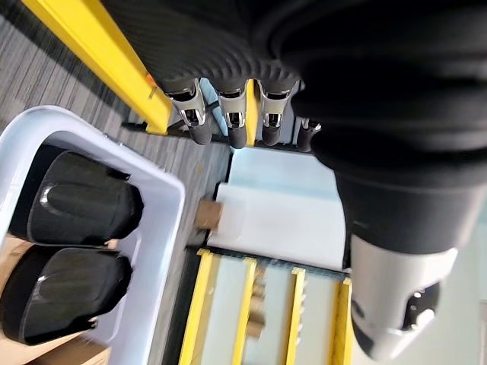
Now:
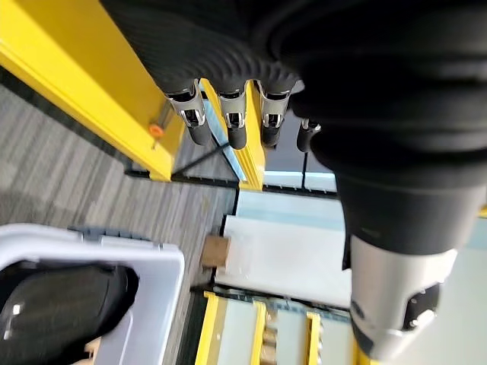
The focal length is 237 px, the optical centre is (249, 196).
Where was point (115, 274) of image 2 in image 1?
[124, 192]
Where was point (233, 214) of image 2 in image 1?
[226, 181]
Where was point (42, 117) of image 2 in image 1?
[45, 58]
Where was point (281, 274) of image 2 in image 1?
[270, 237]
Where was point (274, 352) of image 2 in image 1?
[262, 304]
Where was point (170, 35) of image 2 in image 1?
on the gripper
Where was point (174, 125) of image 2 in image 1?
hidden
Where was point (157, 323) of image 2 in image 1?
[161, 242]
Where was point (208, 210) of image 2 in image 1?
[202, 174]
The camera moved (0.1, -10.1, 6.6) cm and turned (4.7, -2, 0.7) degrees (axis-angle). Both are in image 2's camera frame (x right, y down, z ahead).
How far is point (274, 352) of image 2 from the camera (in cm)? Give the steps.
Same point in image 1: (262, 304)
Lens distortion: small
Corrected for the turn = (262, 304) rotated by (-4.7, 2, -0.7) degrees = (273, 329)
Parallax in y = 329 - 352 = -23 px
Pixels from centre = 329 - 196 = 133 px
Depth = (focal length * move down - pixels from centre * move ahead) / parallax = (237 * (-10.1) - 133 * 6.6) / (-23) = (-2393.7 - 877.8) / (-23) = -3271.5 / (-23) = 142.2 cm
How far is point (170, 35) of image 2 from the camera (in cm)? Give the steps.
Same point in image 1: it moves with the camera, so can't triangulate
Depth by eye: about 7.0 cm
